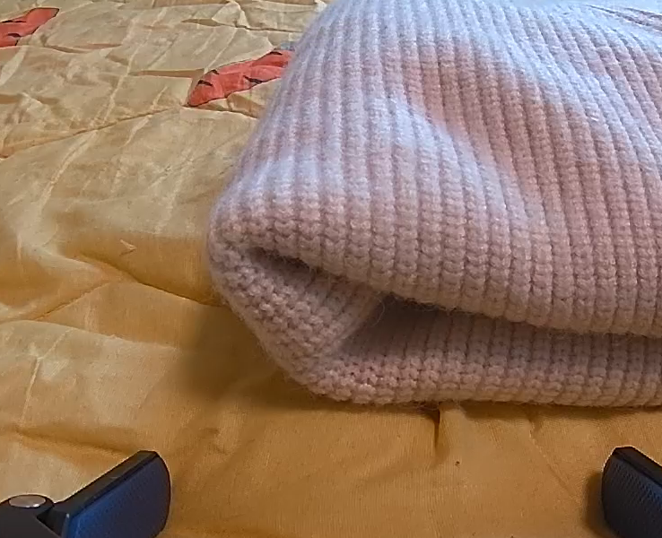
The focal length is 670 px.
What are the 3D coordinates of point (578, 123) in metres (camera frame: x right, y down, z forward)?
(0.057, -0.035, 0.148)

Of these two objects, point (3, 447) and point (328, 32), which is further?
point (328, 32)

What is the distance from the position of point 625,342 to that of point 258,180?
0.295 ft

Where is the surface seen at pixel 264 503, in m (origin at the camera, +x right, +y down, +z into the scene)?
(-0.015, 0.050, 0.138)

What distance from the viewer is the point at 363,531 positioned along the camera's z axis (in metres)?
0.13

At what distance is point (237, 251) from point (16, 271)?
11.7cm

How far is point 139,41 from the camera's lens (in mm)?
415

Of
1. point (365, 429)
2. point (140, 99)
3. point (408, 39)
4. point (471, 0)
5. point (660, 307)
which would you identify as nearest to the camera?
point (660, 307)

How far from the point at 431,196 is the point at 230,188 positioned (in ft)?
0.14

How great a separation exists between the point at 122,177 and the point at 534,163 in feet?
0.56

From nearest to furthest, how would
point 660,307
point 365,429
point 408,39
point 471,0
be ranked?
point 660,307
point 365,429
point 408,39
point 471,0

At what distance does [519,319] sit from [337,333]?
0.129 feet

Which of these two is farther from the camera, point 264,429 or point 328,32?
point 328,32

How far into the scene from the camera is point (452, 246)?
0.438 ft

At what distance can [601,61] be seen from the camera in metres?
0.17

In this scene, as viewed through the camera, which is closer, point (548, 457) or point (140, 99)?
point (548, 457)

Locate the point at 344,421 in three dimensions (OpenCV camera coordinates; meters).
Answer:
(0.003, 0.036, 0.154)

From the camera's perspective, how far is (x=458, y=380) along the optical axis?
14.9cm

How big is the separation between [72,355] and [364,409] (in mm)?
82

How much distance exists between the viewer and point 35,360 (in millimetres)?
172

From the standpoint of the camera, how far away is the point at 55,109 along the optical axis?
32.9 cm

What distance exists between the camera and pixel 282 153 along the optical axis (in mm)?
148

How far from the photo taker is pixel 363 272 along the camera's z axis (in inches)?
5.33
